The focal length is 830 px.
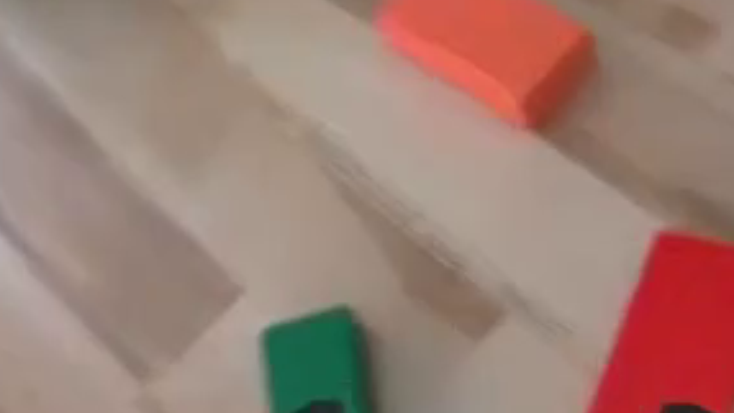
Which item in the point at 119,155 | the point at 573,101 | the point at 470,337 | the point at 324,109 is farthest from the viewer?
the point at 119,155

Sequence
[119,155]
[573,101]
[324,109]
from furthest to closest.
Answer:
[119,155] > [324,109] > [573,101]

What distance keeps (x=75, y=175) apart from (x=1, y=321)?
53mm

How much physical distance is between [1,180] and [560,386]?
0.206 m

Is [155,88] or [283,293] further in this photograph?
[155,88]

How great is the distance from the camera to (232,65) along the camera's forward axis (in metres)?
0.285

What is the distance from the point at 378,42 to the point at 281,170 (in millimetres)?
52

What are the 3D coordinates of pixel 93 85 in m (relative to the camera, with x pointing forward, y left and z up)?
(0.305, 0.094, 0.041)

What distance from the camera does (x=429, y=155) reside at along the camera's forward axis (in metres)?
0.238

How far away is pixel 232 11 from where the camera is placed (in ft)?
0.982

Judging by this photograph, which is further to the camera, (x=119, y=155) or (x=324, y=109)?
(x=119, y=155)

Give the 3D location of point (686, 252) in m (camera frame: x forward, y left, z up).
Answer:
(0.184, -0.073, -0.010)

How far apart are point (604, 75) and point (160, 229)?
138 mm

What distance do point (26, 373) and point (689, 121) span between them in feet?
0.657

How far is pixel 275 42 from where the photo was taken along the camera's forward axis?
0.931 feet

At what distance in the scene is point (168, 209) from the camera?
0.862ft

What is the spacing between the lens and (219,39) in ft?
0.964

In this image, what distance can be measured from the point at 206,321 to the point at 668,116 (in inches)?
5.42

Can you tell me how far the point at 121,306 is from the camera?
0.249m

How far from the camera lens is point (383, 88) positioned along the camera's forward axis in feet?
0.842

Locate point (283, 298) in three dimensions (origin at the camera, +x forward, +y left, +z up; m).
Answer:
(0.230, 0.023, -0.026)

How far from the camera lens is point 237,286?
9.39 inches

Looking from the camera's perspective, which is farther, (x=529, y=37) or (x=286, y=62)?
(x=286, y=62)
